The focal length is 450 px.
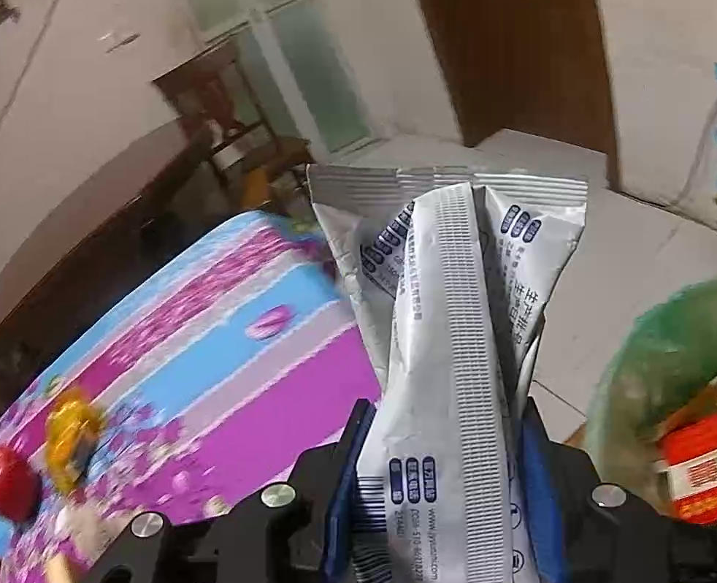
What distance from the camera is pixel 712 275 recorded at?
0.911 metres

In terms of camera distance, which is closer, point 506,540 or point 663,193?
point 506,540

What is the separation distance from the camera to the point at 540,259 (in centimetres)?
10.1

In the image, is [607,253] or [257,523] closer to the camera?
[257,523]

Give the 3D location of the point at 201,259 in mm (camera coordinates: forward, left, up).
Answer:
(509, 189, 37)

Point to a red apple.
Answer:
(9, 481)

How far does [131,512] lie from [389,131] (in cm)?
236.8

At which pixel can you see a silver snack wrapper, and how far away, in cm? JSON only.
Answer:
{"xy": [452, 353], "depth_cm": 8.8}

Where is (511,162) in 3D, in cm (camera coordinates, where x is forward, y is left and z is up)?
(170.2, -61.3, 53.5)

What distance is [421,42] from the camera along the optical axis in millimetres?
1726

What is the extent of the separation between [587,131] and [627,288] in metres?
0.798

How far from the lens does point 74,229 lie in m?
1.040

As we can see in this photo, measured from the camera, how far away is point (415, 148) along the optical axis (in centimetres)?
213.9

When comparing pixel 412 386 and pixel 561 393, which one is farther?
pixel 561 393

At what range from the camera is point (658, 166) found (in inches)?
42.38

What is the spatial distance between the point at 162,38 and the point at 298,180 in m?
0.974

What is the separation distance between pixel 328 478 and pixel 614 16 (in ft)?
4.279

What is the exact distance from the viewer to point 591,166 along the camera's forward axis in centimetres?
146.6

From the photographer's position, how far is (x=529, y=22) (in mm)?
1377
